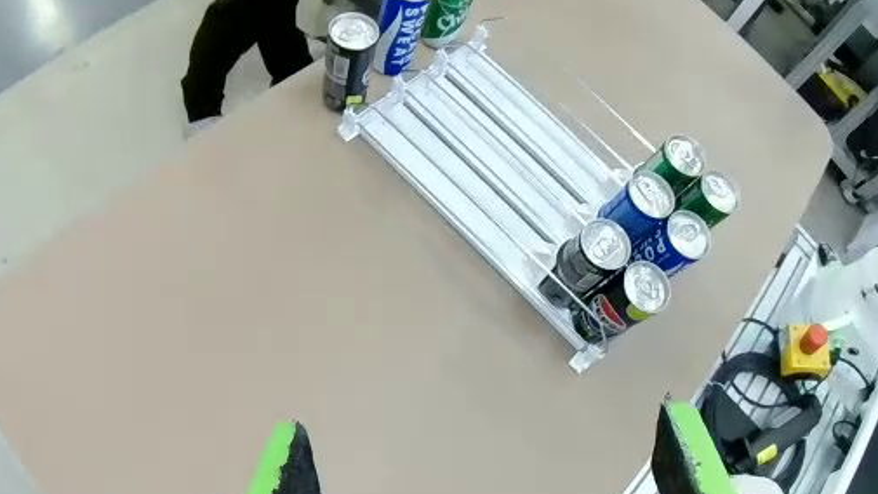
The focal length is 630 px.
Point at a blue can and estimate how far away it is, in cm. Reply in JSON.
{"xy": [640, 206], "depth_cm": 58.8}
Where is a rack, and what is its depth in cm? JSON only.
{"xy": [494, 159], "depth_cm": 73.1}
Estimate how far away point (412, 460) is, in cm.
57.7
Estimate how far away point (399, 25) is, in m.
0.678
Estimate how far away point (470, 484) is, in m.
0.580
